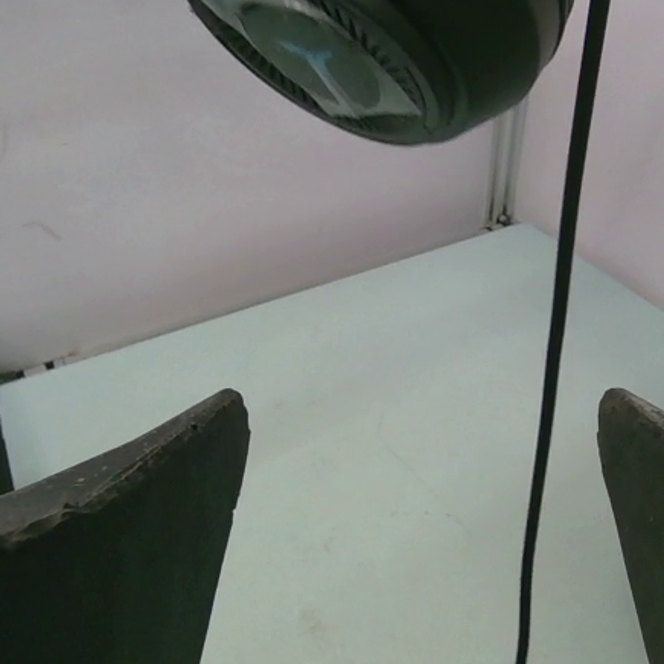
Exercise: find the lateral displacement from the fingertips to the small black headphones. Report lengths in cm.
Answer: Left 0.4 cm
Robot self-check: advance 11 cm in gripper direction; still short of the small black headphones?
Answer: No
